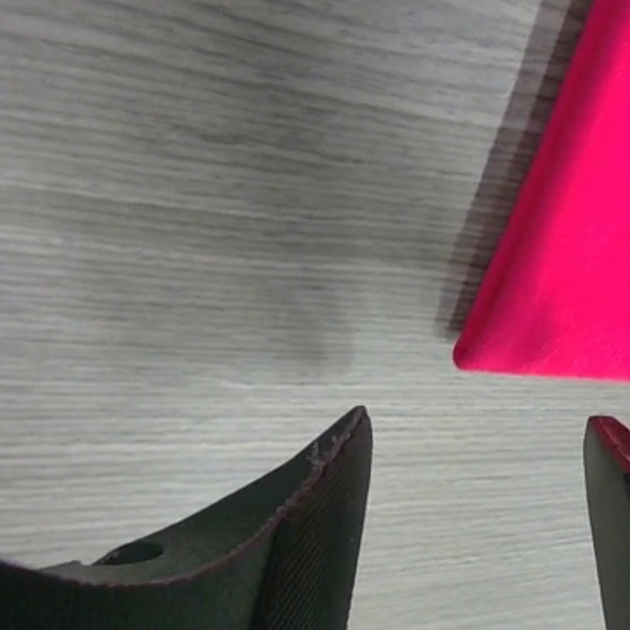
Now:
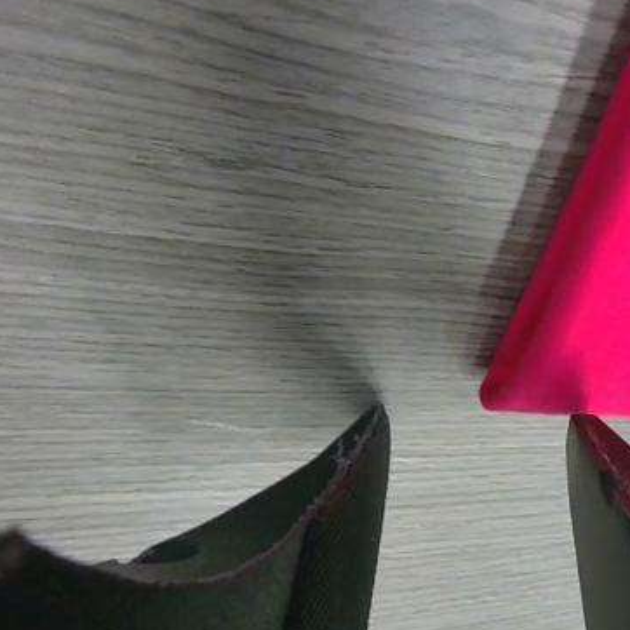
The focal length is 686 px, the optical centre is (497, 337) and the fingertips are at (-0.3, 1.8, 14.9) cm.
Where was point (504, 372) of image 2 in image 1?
[475, 336]
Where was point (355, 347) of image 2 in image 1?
[338, 309]
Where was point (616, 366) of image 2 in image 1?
[578, 332]
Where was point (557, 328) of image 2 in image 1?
[522, 296]
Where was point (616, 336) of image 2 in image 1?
[577, 304]
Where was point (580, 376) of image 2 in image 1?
[545, 342]
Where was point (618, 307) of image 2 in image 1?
[577, 276]
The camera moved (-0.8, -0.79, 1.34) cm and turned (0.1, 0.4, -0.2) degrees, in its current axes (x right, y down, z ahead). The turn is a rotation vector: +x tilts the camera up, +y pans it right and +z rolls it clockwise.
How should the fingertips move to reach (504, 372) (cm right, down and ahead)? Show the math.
In image 1: (475, 336)
Lens distortion: small
With the camera's turn undone = (475, 336) rotated by (-0.1, -0.4, 0.2) degrees = (470, 337)
Parallax in y = 337 - 372 = -35 px
Pixels from centre = 337 - 337 = 0 px
Depth = (focal length * move down - pixels from centre * move ahead) / parallax = (686 * (-0.79) - 0 * 1.34) / (-35) = (-541.94 - 0) / (-35) = -541.94 / (-35) = 15.5 cm
Right of the camera = (x - centre x) * depth / focal length = (504 - 497) * 15.5 / 686 = 0.2 cm
Down from the camera = (y - centre y) * depth / focal length = (372 - 337) * 15.5 / 686 = 0.8 cm
Offset = (right, down, depth) - fingertips = (0.2, 0.8, 15.5) - (-0.3, 1.8, 14.9) = (0.5, -1.0, 0.6) cm
Between the fingers? maybe
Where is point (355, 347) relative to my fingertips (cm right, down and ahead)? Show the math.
In image 1: (338, 309)
Lens distortion: small
With the camera's turn undone = (338, 309) rotated by (-0.1, -0.4, 0.2) degrees = (333, 310)
Parallax in y = 310 - 347 = -37 px
Pixels from centre = 310 - 337 = -27 px
Depth = (focal length * move down - pixels from centre * move ahead) / parallax = (686 * (-0.79) - (-27) * 1.34) / (-37) = (-541.94 - (-36.18)) / (-37) = -505.76 / (-37) = 13.7 cm
Right of the camera = (x - centre x) * depth / focal length = (355 - 497) * 13.7 / 686 = -2.8 cm
Down from the camera = (y - centre y) * depth / focal length = (347 - 337) * 13.7 / 686 = 0.2 cm
Offset = (right, down, depth) - fingertips = (-2.8, 0.2, 13.7) - (-0.3, 1.8, 14.9) = (-2.5, -1.6, -1.2) cm
Between the fingers? no
